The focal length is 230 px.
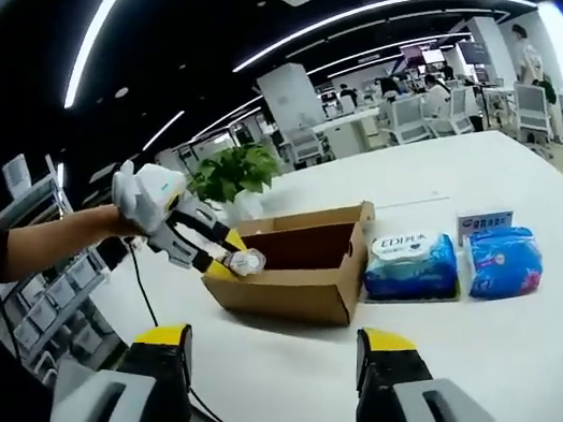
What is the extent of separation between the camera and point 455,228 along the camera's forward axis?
358 mm

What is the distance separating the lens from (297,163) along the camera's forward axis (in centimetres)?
373.3

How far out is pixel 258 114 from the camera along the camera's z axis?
549.2cm

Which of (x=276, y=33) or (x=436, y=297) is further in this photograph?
(x=276, y=33)

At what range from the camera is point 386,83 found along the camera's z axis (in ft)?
7.47

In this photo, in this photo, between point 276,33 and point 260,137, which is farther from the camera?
point 260,137

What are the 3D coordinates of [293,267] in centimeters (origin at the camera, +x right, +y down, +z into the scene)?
(2.8, 12.6, 49.2)

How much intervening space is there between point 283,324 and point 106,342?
232.4 centimetres

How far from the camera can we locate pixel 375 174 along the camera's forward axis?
774mm

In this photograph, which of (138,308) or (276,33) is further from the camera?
(276,33)

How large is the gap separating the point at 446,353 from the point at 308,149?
3498 millimetres

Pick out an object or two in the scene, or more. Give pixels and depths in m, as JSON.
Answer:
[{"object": "potted plant", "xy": [232, 175], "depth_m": 0.778}, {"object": "shoe box", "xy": [292, 275], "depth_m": 0.466}]

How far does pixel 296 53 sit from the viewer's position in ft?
14.83

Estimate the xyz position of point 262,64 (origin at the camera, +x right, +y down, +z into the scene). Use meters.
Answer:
(-0.418, -3.484, 4.575)

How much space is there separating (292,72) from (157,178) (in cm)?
589.5

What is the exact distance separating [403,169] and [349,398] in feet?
2.41

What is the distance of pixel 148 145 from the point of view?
530.1 cm

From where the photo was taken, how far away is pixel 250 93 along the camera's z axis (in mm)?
5331
